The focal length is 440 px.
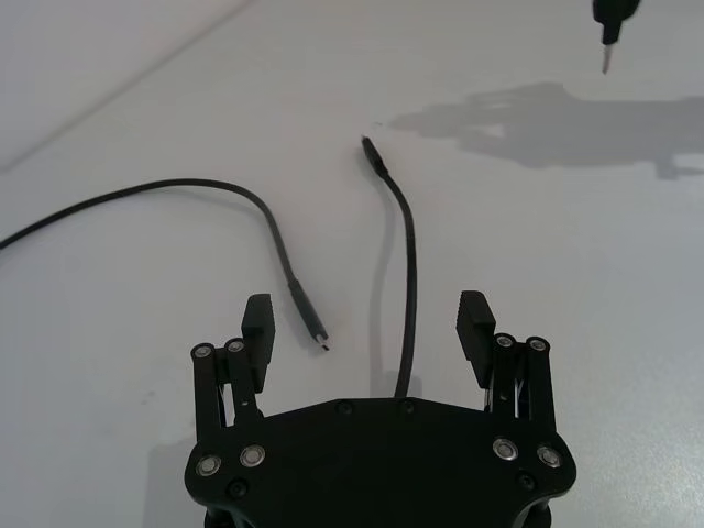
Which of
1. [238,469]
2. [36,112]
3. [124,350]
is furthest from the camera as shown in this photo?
[36,112]

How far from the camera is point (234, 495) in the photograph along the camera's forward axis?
3.51 inches

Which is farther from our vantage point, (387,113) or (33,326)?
(387,113)

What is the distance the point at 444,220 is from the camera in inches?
9.91

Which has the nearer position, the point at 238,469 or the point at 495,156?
the point at 238,469

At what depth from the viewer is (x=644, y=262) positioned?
8.67 inches

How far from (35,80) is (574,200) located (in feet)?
1.271

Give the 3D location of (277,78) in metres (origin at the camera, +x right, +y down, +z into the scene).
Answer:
(-0.068, -0.159, 0.384)

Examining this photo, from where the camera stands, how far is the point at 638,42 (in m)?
0.359

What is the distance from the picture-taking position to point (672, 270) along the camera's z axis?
21.5 centimetres

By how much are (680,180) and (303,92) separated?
0.275 metres

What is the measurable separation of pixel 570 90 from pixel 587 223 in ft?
0.457

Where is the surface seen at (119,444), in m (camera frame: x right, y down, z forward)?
(-0.106, 0.085, 0.194)

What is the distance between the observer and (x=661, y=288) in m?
0.211

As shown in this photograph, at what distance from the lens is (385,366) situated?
8.05 inches

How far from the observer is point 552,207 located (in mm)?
249

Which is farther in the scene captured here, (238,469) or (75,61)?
(75,61)

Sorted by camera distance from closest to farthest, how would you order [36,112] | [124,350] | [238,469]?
[238,469]
[124,350]
[36,112]

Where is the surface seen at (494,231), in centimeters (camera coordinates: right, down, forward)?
(7.9, -1.4, 24.3)

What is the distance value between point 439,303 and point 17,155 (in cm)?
32.9

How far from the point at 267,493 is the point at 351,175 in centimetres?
22.2

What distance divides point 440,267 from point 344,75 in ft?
0.744

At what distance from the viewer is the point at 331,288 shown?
9.01 inches
